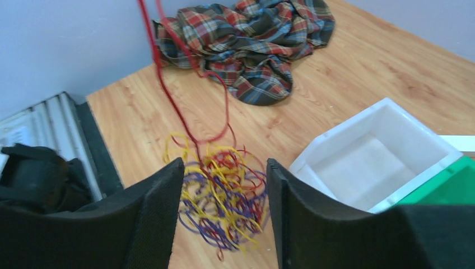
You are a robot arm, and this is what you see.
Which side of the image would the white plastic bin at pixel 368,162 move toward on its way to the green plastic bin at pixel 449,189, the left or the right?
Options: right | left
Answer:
right
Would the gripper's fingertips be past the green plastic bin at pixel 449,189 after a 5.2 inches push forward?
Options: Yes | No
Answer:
Yes
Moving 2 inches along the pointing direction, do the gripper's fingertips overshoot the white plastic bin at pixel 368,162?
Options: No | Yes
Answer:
No
